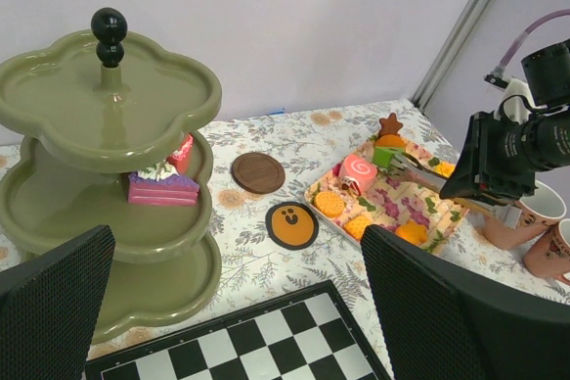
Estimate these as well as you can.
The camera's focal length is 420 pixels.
Say whether the black knob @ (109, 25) is more than 50 mm off the line the gripper points along.
yes
Does the scalloped stand @ (104, 114) have to be shifted right or left in the frame to come in line with the gripper?
right
left or right: gripper position relative to the pink cake slice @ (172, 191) in the image?
right
In this photo, which way must the pink cake slice travel vertically to reach the scalloped stand @ (104, 114): up or down?
up
